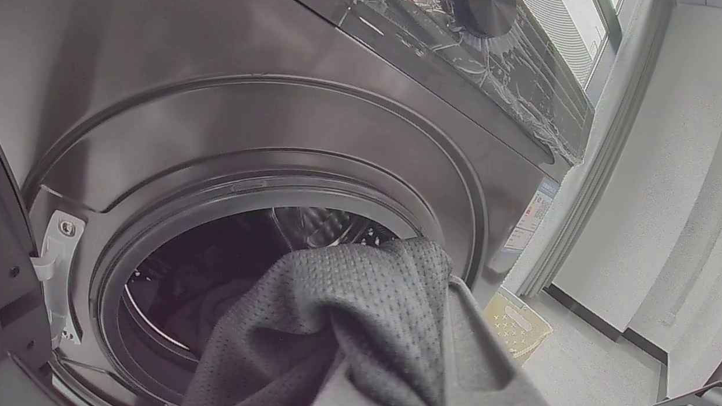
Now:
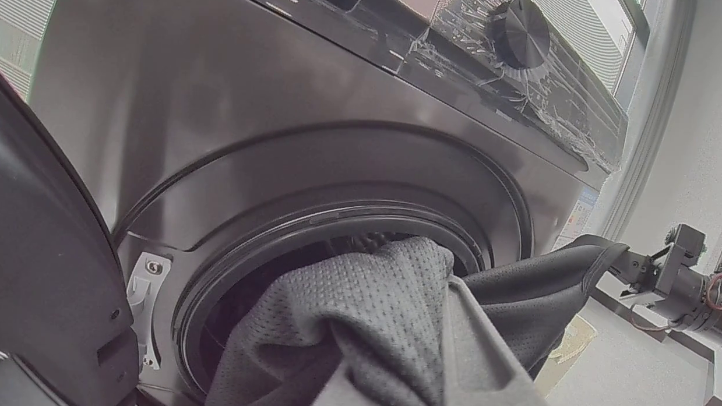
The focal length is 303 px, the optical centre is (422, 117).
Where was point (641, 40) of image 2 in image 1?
[612, 45]
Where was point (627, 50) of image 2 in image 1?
[597, 54]
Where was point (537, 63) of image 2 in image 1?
[500, 32]
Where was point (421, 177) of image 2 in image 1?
[362, 148]
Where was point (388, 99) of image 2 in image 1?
[327, 54]
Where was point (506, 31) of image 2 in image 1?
out of view
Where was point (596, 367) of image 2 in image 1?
[550, 362]
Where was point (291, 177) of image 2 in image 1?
[211, 134]
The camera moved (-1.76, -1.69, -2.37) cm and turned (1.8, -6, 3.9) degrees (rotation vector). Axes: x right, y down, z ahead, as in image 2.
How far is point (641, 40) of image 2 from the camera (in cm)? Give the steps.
In image 1: (612, 45)
Lens distortion: too large to triangulate
Depth ≈ 184.0 cm
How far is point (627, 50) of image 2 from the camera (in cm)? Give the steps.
In image 1: (597, 54)
Lens distortion: too large to triangulate
Depth ≈ 190.4 cm
